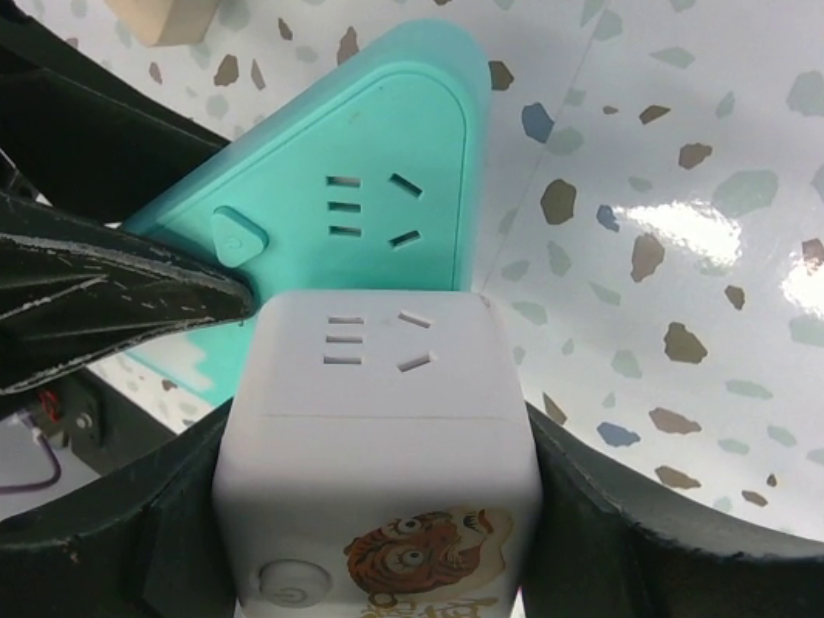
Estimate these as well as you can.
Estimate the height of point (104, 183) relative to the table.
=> 132 mm.
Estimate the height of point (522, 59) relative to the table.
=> 0 mm.
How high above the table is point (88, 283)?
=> 165 mm.
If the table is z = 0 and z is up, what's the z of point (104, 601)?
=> 223 mm.
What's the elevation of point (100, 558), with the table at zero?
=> 221 mm.
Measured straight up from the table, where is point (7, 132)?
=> 148 mm.
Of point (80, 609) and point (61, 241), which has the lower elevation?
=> Point (61, 241).
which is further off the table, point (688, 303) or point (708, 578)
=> Point (708, 578).
